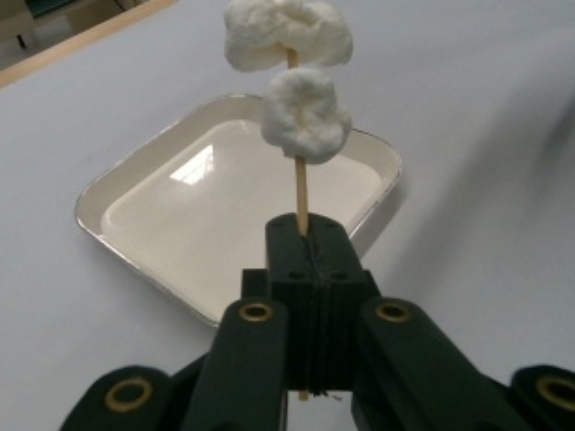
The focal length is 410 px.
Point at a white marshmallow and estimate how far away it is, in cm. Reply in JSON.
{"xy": [307, 125], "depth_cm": 9.6}
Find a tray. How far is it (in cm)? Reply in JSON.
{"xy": [178, 209], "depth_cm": 24.7}
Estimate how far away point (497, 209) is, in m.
0.222
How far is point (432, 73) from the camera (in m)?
0.322
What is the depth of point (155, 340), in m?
0.191
